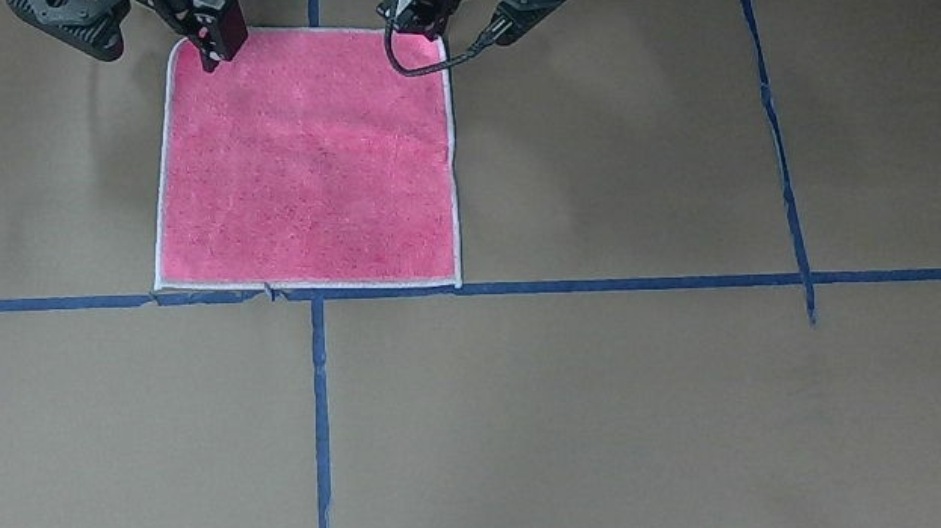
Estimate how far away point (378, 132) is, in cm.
88.9
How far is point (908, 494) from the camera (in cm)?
78.5
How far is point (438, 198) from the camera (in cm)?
87.3
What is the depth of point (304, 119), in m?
0.887
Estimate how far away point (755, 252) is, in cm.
86.4
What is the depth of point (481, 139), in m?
0.891
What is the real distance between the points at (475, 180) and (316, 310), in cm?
17.3
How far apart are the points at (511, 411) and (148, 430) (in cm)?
27.4
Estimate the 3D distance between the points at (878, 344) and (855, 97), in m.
0.225
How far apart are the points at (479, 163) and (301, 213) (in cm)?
15.6
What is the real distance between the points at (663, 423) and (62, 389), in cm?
45.9
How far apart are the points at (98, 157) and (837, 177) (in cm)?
62.5
